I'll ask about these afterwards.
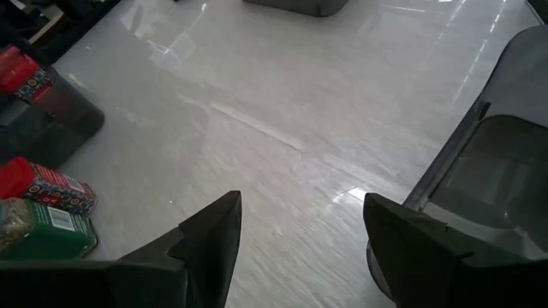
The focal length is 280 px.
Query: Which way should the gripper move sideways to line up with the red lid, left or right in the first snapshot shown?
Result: Left.
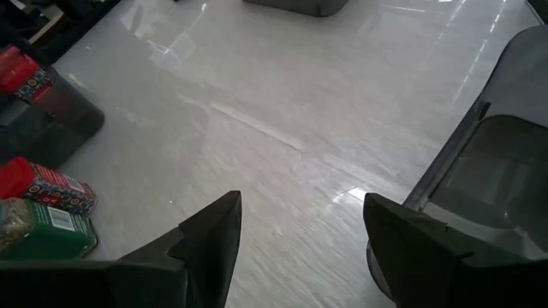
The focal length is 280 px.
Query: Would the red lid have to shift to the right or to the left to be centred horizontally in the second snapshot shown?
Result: Right.
